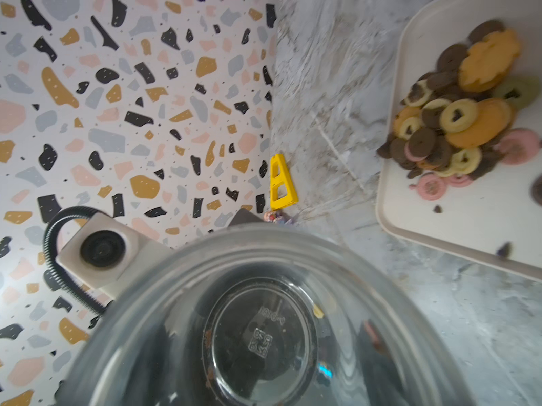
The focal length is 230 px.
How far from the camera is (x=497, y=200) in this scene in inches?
9.42

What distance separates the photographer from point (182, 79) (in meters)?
0.554

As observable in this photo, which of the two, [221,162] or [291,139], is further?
[221,162]

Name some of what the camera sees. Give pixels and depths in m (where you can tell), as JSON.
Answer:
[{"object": "cookies", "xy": [463, 119], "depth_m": 0.231}, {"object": "clear jar", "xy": [259, 334]}, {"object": "cream tray", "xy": [470, 224], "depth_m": 0.257}]

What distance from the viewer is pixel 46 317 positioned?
19.04 inches

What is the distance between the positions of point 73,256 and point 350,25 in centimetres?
47.3

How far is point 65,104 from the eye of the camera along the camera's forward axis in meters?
0.451

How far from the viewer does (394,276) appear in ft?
1.085

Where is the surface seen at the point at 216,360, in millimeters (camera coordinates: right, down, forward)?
(-17, 46, 70)

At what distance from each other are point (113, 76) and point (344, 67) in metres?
0.481

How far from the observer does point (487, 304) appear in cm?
24.7

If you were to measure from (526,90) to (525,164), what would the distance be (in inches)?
2.50

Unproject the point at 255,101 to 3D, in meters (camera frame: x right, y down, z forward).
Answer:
(-0.047, -0.275, 0.658)

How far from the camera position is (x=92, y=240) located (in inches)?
4.63

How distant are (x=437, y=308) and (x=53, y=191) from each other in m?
0.700

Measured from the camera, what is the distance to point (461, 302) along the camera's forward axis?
267 mm

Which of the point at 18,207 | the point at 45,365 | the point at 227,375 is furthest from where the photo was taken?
the point at 45,365

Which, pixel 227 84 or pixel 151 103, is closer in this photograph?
pixel 151 103
